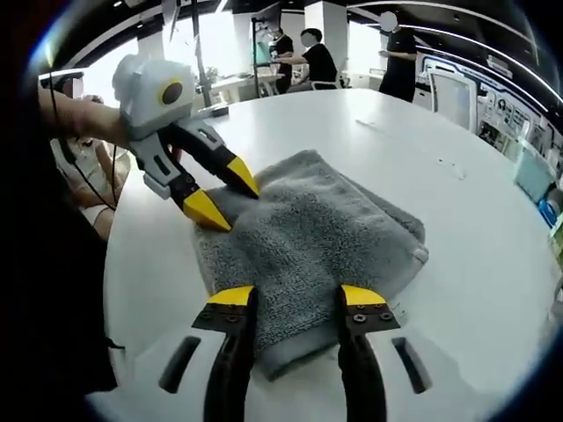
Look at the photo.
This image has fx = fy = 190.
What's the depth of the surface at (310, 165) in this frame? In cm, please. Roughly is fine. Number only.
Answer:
20
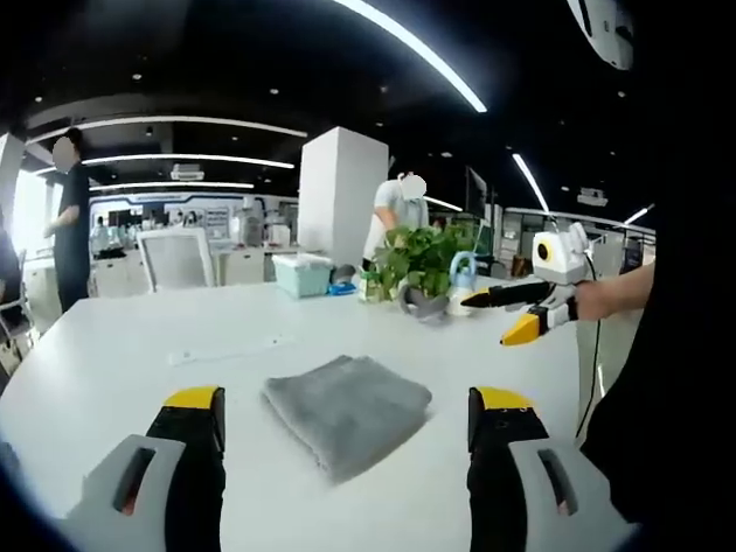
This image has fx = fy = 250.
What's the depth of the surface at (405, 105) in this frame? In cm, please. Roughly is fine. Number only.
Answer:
263
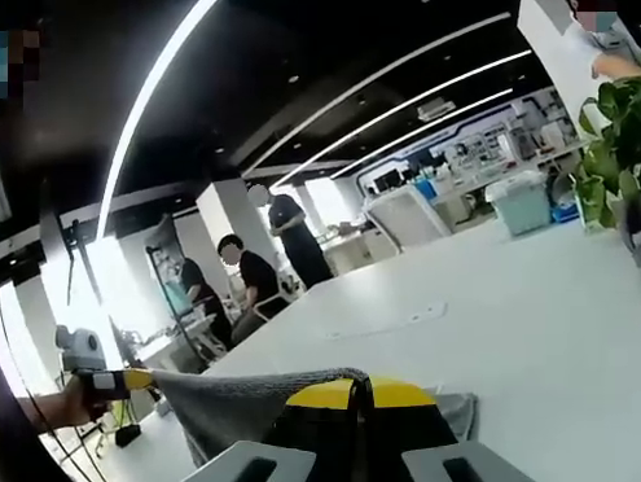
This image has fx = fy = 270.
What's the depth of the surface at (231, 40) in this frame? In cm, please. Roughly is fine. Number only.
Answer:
193
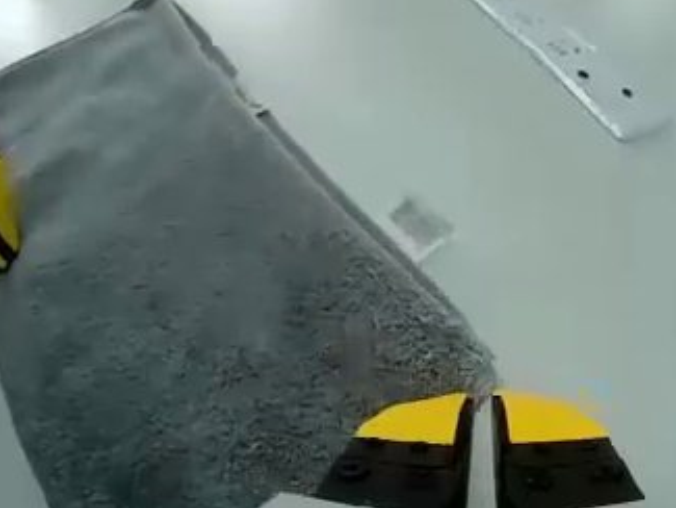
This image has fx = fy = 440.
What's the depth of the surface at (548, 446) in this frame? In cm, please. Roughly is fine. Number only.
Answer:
8
